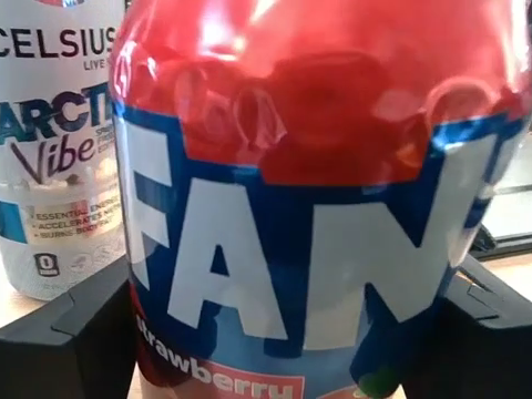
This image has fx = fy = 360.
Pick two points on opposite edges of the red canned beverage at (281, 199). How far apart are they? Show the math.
Actual span ≈ 6.0 cm
Edge pixels: (123, 199), (489, 199)
Apparent span = 489 - 123 = 366 px
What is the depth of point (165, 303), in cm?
6.5
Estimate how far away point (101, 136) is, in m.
0.12
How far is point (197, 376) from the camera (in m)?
0.07
